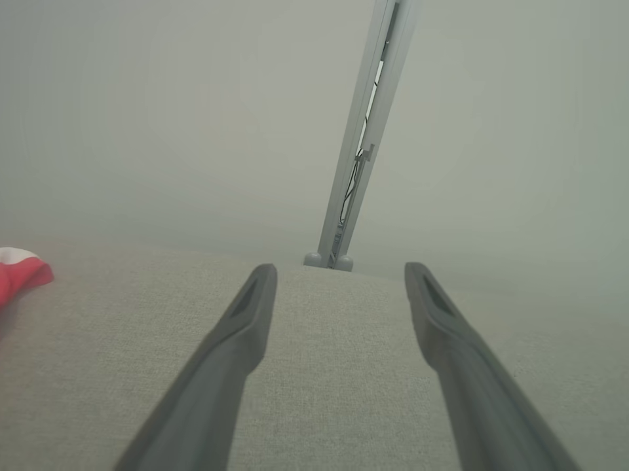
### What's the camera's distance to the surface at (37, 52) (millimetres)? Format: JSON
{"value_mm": 559}

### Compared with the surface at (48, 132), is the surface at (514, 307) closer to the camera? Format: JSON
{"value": true}

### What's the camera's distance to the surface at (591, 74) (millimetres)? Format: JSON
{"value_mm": 568}

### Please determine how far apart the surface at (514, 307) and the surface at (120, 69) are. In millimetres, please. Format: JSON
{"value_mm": 746}

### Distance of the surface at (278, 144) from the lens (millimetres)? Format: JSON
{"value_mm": 630}

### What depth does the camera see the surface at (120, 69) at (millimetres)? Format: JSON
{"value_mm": 573}

